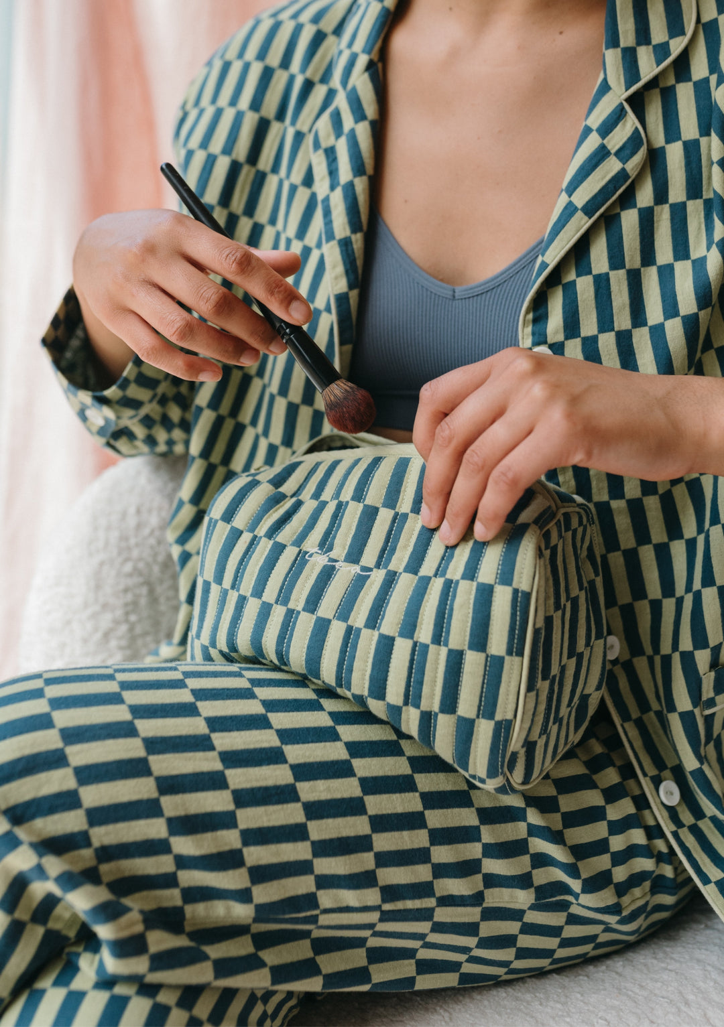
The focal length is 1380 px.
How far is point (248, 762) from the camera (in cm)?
64.9
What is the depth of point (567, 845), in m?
0.712
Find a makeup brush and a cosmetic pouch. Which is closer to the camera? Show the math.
Makeup brush: pixel (297, 340), depth ≈ 73.4 cm
Cosmetic pouch: pixel (411, 606), depth ≈ 65.6 cm
Depths: 65.6 < 73.4
Answer: cosmetic pouch
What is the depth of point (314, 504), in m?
0.726
